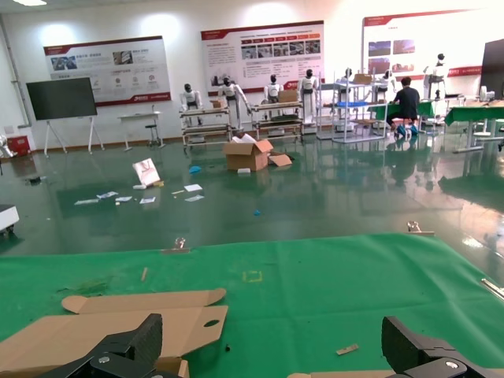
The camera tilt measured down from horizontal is 16 deg.
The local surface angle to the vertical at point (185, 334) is 72 deg.
